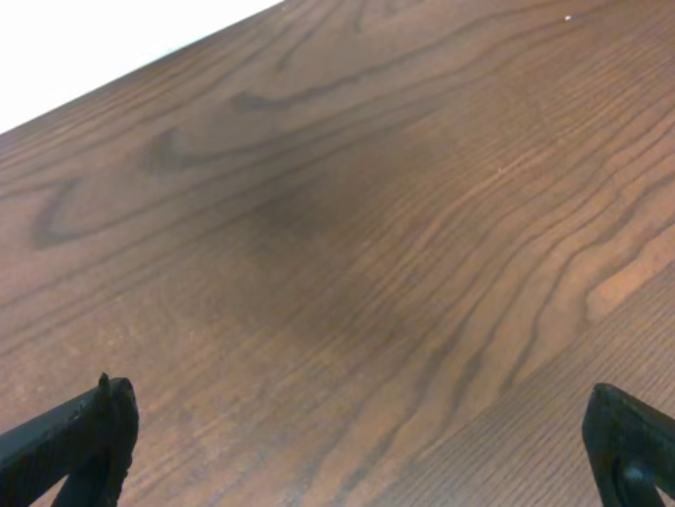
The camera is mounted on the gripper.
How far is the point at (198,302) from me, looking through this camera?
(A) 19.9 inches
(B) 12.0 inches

(B) 12.0 inches

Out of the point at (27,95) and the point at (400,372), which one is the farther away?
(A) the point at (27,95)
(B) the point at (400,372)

(A) the point at (27,95)

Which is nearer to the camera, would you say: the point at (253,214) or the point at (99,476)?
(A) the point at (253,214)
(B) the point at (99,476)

(B) the point at (99,476)

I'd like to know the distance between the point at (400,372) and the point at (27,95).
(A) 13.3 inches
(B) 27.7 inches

(A) 13.3 inches

